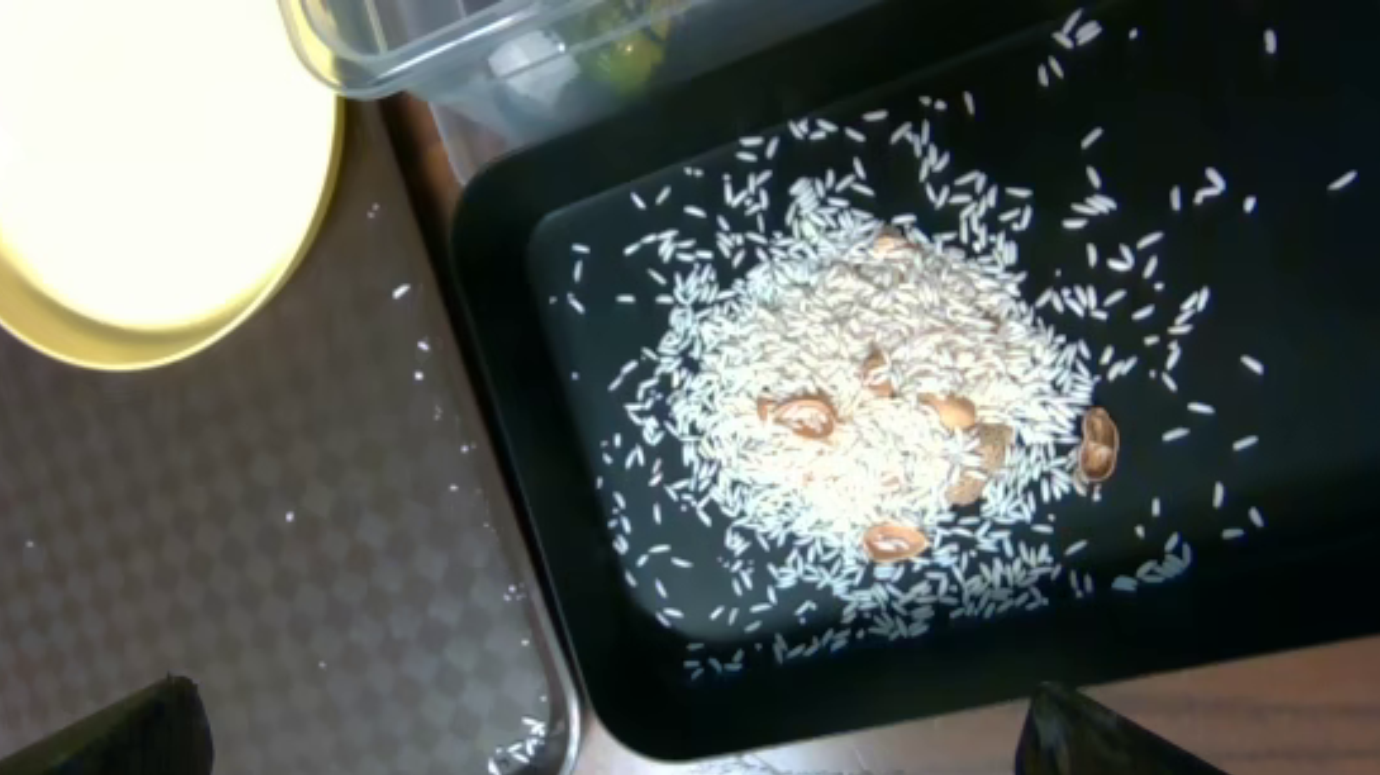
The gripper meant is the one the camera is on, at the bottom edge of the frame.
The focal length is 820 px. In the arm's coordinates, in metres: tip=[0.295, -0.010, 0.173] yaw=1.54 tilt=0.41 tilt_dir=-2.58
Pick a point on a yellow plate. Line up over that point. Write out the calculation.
Yellow plate: pixel (122, 125)
Going straight down, the gripper lands at: (736, 514)
Error right in the image ~ -0.232 m
Error up in the image ~ 0.139 m
Image right, in the arm's axes = (cos(yaw), sin(yaw)) = (cos(1.54), sin(1.54)) = (0.031, 1.000)
Image up, in the arm's axes = (-sin(yaw), cos(yaw)) = (-1.000, 0.031)
Move = error right * image right + error up * image up = -0.232 * (0.031, 1.000) + 0.139 * (-1.000, 0.031) = (-0.146, -0.228) m
New position = tip + move = (0.295, -0.010) + (-0.146, -0.228) = (0.149, -0.238) m
Distance to move = sqrt((-0.146)**2 + (-0.228)**2) = 0.271 m
Lined up before moving (within 0.02 m)? 0.271 >= 0.02, so no
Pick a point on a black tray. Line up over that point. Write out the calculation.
Black tray: pixel (1295, 115)
Going straight down, the gripper lands at: (736, 514)
Error right in the image ~ 0.148 m
Error up in the image ~ 0.115 m
Image right, in the arm's axes = (cos(yaw), sin(yaw)) = (cos(1.54), sin(1.54)) = (0.031, 1.000)
Image up, in the arm's axes = (-sin(yaw), cos(yaw)) = (-1.000, 0.031)
Move = error right * image right + error up * image up = 0.148 * (0.031, 1.000) + 0.115 * (-1.000, 0.031) = (-0.110, 0.152) m
New position = tip + move = (0.295, -0.010) + (-0.110, 0.152) = (0.185, 0.142) m
Distance to move = sqrt((-0.110)**2 + 0.152**2) = 0.188 m
Lined up before moving (within 0.02 m)? 0.188 >= 0.02, so no
